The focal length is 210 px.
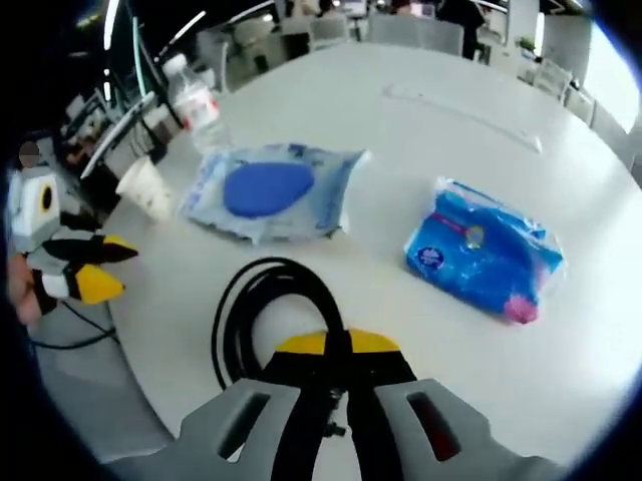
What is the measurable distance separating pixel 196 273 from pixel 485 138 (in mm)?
393

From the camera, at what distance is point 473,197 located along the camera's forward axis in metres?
0.17

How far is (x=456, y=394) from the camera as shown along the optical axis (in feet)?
0.32

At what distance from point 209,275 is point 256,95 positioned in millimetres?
435

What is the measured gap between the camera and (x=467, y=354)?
0.11m

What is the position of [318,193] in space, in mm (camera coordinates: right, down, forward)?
(-12, -37, 190)

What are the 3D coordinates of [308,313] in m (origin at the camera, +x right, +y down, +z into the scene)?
(-0.017, 0.058, 0.148)

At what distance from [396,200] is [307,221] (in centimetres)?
8.3

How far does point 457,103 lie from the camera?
0.889 ft

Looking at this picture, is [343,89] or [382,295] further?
[343,89]

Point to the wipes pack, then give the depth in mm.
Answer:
(272, 189), 201 mm

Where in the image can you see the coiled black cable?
(263, 301)

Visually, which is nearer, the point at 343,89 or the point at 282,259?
the point at 282,259

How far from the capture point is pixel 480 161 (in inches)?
7.72

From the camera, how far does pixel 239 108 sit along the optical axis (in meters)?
0.38

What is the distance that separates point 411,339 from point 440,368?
1.27 inches

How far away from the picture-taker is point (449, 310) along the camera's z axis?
0.13 metres

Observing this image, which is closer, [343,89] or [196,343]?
[196,343]

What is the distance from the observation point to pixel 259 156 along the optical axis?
23.8cm
